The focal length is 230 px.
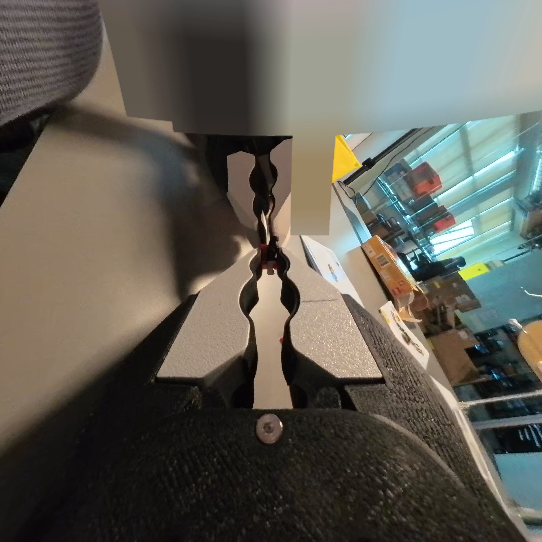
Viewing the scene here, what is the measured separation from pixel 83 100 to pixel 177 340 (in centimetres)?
21.2

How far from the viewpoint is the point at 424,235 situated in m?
4.764

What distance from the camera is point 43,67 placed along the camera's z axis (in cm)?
11.0

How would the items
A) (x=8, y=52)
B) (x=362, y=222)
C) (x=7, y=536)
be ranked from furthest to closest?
(x=362, y=222)
(x=8, y=52)
(x=7, y=536)

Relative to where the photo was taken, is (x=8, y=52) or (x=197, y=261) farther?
(x=197, y=261)

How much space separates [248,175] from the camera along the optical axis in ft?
0.588

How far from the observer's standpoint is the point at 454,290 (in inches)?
134.63

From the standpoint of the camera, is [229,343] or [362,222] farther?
[362,222]

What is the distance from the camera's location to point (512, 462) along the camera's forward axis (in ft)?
10.152

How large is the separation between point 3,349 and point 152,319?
55 millimetres

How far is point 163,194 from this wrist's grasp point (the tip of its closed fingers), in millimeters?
104

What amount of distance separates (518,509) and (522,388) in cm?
586.5

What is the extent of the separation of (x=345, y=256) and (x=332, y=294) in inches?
14.83

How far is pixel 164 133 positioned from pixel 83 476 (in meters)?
0.260

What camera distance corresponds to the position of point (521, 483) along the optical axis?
282.7 centimetres

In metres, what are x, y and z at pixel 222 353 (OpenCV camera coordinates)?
(-0.015, 0.026, 0.071)

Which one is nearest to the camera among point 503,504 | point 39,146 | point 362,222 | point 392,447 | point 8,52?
point 392,447

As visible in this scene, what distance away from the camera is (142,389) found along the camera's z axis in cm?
6.2

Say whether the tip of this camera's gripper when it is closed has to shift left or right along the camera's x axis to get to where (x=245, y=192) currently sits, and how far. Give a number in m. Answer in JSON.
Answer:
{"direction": "left", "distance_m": 0.019}

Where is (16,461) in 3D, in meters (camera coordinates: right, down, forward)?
(-0.085, 0.064, 0.076)

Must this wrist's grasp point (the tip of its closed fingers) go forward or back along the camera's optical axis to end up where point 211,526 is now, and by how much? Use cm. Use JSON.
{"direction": "back", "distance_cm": 11.5}

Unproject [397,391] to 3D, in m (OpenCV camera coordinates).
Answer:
(0.034, 0.032, 0.061)

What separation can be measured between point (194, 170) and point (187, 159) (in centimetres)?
1.3

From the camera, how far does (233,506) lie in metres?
0.040

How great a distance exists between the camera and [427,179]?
140.98 inches

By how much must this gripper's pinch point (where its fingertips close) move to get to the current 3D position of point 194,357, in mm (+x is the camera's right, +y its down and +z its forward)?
(-23, 40, -83)

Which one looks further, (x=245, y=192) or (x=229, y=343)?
(x=245, y=192)
